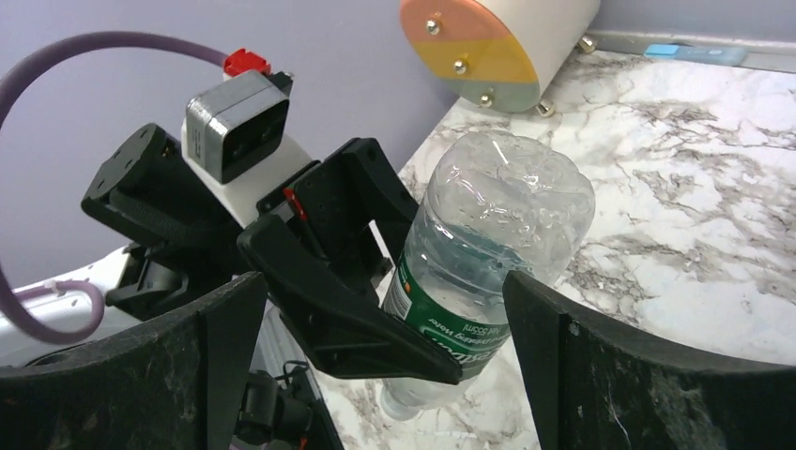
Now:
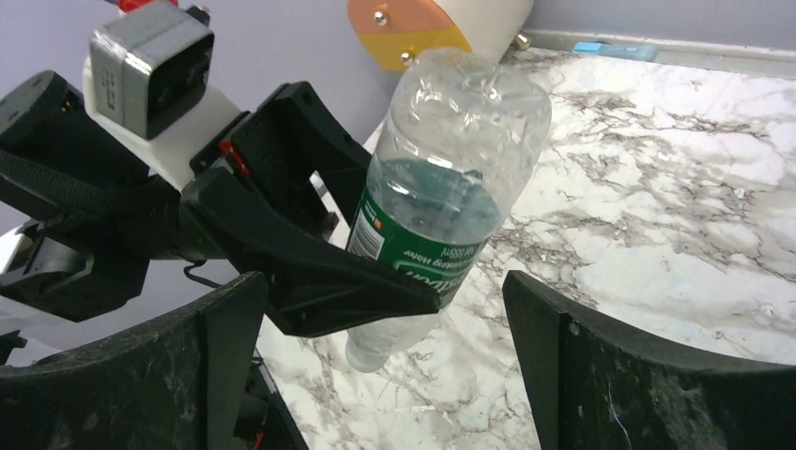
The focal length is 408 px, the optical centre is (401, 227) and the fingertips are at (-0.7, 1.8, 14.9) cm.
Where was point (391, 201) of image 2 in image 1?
[419, 269]
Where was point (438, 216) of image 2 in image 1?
[462, 293]
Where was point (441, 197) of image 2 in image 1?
[464, 277]
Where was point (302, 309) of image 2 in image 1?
[334, 351]
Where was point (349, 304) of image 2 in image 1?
[377, 355]
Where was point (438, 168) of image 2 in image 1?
[462, 250]
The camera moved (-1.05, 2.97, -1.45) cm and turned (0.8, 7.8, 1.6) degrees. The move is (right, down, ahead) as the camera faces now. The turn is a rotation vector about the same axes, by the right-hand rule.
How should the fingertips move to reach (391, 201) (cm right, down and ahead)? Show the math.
In image 1: (419, 269)
Lens distortion: small
Corrected for the turn = (419, 269) rotated by (-0.8, -7.8, -1.6) degrees = (365, 275)
Shift in y = 275 − 201 = 74 px
Pixels from centre = 275 − 227 = 48 px
Depth = (focal length × move down − pixels from centre × move ahead) / shift = (408 × 2.97 − 48 × (-1.45)) / 74 = (1211.76 − (-69.6)) / 74 = 1281.36 / 74 = 17.3 cm
Right of the camera = (x − centre x) × depth / focal length = (391 − 401) × 17.3 / 408 = -0.4 cm
Down from the camera = (y − centre y) × depth / focal length = (201 − 227) × 17.3 / 408 = -1.1 cm
From the fingertips = (right, down, depth) − fingertips = (-0.4, -1.1, 17.3) − (-0.7, 1.8, 14.9) = (0.3, -2.9, 2.4) cm
Between the fingers? no
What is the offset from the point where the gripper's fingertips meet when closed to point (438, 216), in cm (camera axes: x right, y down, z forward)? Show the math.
In image 1: (462, 293)
Lens distortion: small
Corrected for the turn = (462, 293) rotated by (-0.8, -7.8, -1.6) degrees = (408, 297)
Shift in y = 297 − 216 = 81 px
Pixels from centre = 297 − 227 = 70 px
Depth = (focal length × move down − pixels from centre × move ahead) / shift = (408 × 2.97 − 70 × (-1.45)) / 81 = (1211.76 − (-101.5)) / 81 = 1313.26 / 81 = 16.2 cm
Right of the camera = (x − centre x) × depth / focal length = (438 − 401) × 16.2 / 408 = 1.5 cm
Down from the camera = (y − centre y) × depth / focal length = (216 − 227) × 16.2 / 408 = -0.4 cm
From the fingertips = (right, down, depth) − fingertips = (1.5, -0.4, 16.2) − (-0.7, 1.8, 14.9) = (2.2, -2.2, 1.3) cm
Between the fingers? no
